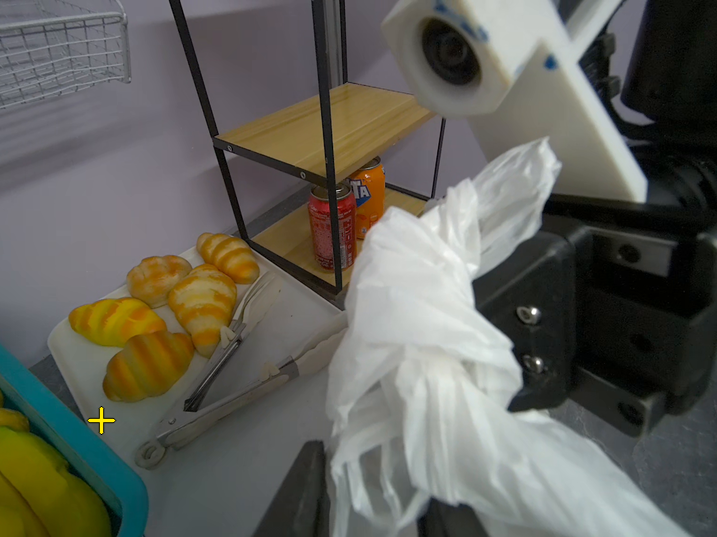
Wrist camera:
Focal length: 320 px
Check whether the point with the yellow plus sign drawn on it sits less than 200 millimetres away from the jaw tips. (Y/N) N
